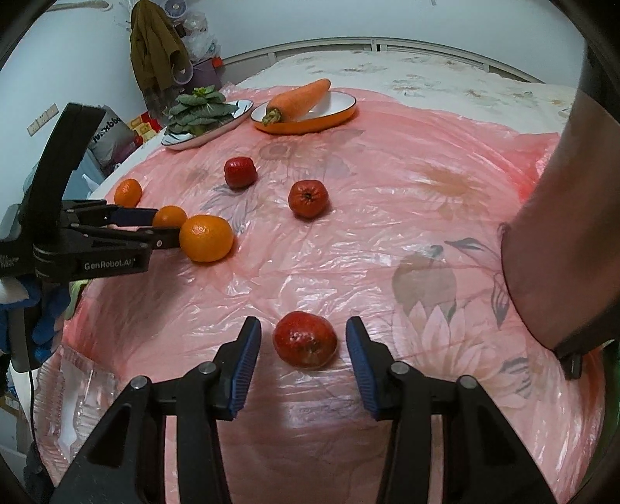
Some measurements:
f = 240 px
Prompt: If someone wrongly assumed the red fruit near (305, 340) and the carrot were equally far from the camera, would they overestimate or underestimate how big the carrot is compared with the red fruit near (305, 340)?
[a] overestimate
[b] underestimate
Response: b

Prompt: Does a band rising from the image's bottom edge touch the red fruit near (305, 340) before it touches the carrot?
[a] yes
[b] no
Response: a

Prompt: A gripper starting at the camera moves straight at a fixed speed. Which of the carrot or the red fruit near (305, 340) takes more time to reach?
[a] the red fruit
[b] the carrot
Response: b

